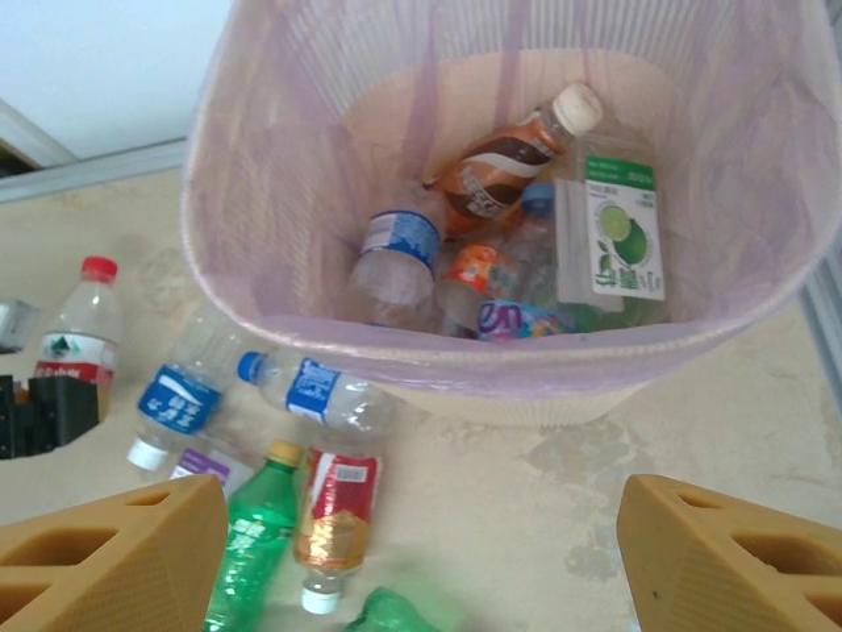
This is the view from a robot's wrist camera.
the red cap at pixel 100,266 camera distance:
54.8 centimetres
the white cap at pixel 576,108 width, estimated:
3.2 centimetres
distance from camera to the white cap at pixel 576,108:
34.0 centimetres
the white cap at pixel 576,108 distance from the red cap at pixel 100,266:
49.6 centimetres
